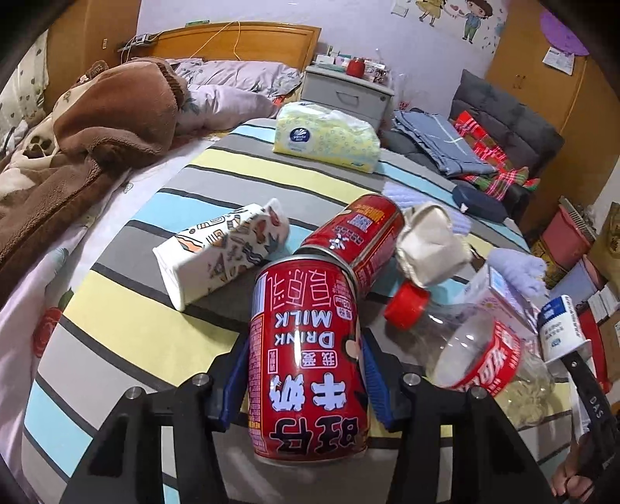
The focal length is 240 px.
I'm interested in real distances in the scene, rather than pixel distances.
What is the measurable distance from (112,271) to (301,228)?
0.515ft

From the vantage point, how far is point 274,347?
8.4cm

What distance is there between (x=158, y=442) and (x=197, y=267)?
80 millimetres

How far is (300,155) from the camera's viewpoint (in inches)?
10.67

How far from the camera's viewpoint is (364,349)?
0.307ft

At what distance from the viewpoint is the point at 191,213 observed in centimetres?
18.3

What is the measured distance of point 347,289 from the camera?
10.1cm

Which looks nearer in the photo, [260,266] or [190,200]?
[260,266]

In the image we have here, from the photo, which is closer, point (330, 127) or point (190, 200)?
point (190, 200)

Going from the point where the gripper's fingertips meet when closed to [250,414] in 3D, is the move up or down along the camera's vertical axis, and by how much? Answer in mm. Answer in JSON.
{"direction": "down", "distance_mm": 21}

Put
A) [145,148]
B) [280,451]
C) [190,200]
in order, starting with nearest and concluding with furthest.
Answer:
[280,451]
[190,200]
[145,148]

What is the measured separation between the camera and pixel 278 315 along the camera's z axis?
0.294ft

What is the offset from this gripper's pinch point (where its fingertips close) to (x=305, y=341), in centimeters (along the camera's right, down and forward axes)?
(0.0, -1.0, -4.8)

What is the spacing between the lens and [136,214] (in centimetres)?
16.9

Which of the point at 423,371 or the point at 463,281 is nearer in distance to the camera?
the point at 423,371

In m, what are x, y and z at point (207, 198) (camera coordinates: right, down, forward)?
(-0.091, -0.067, 0.197)

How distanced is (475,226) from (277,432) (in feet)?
1.194

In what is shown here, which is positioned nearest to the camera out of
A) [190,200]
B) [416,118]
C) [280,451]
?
[280,451]

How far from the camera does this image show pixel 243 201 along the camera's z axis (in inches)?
8.00

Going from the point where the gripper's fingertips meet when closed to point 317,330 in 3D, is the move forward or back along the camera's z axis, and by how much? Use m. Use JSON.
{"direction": "back", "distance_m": 0.046}

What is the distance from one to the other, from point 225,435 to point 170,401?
1.91 inches

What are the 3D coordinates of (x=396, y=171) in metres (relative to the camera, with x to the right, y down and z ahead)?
(0.134, -0.150, 0.318)

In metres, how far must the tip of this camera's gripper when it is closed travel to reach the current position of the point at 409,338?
0.078

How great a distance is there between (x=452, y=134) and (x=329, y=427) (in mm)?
949

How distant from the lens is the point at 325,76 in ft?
2.480

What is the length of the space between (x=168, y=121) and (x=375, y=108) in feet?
2.804

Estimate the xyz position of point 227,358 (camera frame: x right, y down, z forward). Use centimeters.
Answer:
(-3.2, 3.5, 8.6)
